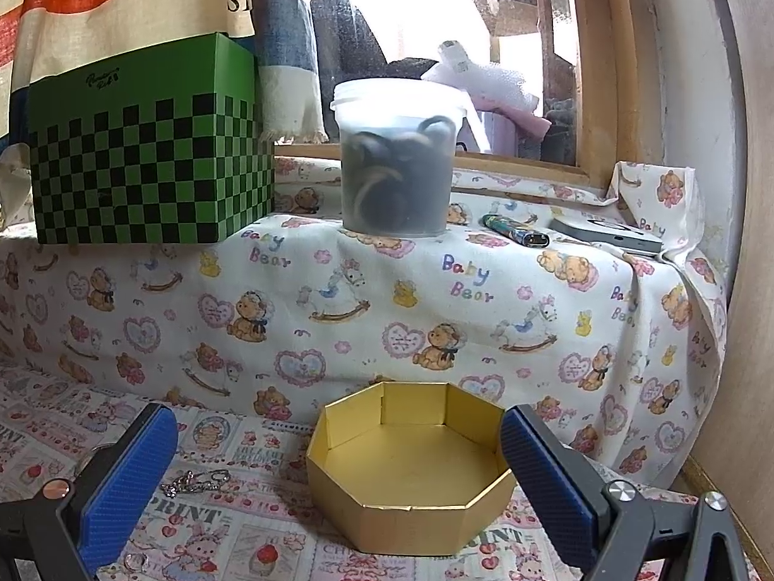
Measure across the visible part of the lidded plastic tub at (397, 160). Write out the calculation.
Physical span: about 8.0 cm
Edges: (339, 151), (454, 164)
Apparent span = sqrt((454 - 339)^2 + (164 - 151)^2) = 116 px
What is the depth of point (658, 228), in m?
0.26
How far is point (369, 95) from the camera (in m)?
0.23
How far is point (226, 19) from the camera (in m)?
0.30
